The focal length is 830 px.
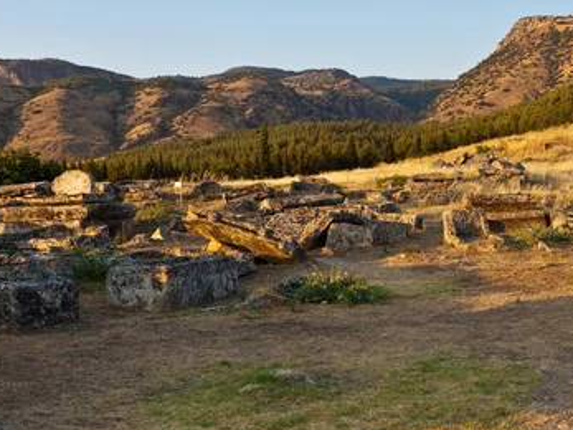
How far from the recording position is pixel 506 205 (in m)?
18.9

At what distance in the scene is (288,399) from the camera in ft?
21.1

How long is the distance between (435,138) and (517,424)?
159 feet

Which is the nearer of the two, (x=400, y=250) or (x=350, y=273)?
(x=350, y=273)

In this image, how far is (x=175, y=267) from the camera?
11.0 meters

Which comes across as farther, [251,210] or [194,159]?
[194,159]

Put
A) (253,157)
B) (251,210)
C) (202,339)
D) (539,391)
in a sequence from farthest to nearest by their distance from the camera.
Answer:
1. (253,157)
2. (251,210)
3. (202,339)
4. (539,391)

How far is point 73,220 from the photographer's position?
18734 mm

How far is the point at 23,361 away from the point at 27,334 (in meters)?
1.27

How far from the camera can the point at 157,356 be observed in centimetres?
828

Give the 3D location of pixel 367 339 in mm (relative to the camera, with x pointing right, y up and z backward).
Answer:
(869, -1340, -8888)

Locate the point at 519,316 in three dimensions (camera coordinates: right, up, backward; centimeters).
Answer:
(276, -120, -981)

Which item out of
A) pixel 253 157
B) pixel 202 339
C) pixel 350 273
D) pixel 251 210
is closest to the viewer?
pixel 202 339

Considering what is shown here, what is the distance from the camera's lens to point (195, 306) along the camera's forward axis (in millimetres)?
11139

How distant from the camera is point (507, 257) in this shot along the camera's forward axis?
14.4 m

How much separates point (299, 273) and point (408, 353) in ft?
19.6

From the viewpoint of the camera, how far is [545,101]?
61.3 m

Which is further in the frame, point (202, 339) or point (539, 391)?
point (202, 339)

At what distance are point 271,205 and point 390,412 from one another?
52.4ft

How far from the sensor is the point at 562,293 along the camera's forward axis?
36.4ft

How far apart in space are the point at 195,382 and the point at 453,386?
2.21 metres

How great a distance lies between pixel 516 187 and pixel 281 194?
7459 mm

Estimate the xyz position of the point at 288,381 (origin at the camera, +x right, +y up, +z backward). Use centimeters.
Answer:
(1, -137, -679)
